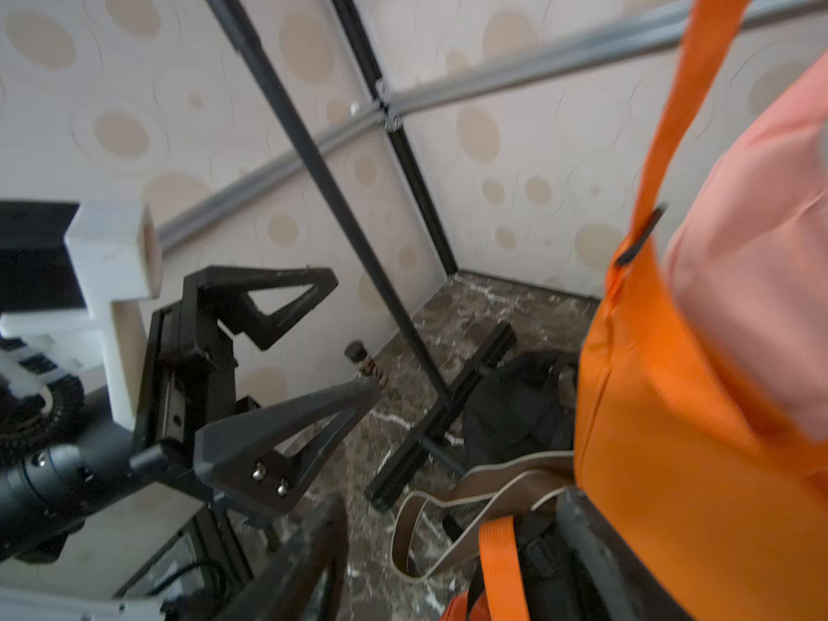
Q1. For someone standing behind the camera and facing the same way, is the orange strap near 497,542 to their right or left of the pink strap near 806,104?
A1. left

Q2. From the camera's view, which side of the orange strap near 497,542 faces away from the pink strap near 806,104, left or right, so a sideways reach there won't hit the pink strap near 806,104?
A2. left

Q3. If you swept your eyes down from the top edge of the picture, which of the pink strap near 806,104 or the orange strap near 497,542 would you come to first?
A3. the pink strap

